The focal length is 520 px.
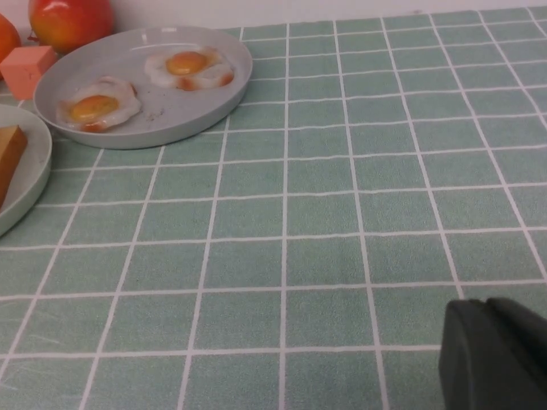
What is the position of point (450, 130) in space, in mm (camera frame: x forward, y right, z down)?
(382, 130, -55)

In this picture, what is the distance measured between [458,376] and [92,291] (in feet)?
0.825

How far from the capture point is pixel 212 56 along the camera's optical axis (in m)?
0.486

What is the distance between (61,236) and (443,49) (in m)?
0.361

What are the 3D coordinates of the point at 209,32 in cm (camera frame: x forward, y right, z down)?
(50.3, -6.1, -16.7)

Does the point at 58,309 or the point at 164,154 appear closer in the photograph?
the point at 58,309

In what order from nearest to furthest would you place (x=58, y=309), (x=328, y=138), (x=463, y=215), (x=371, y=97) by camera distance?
(x=58, y=309)
(x=463, y=215)
(x=328, y=138)
(x=371, y=97)

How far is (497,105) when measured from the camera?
40.1 centimetres

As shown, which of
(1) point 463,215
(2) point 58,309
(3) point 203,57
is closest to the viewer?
(2) point 58,309

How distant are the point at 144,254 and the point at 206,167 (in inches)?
3.46

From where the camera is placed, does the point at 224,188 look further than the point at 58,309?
Yes

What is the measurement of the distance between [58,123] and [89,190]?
0.086 meters

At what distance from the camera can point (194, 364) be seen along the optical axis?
0.846ft

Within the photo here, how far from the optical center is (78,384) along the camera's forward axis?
256 mm

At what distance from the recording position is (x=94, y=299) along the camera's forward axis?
295 millimetres

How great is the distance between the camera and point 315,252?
0.305 m

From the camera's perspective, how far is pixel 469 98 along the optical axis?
16.19 inches

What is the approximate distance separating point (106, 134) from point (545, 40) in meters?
0.392

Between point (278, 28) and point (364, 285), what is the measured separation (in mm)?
346

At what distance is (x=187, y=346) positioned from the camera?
0.872ft

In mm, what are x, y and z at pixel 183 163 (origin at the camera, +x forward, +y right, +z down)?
(382, -67, -30)

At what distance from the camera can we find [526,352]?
0.090 metres

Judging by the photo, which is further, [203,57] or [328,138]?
[203,57]
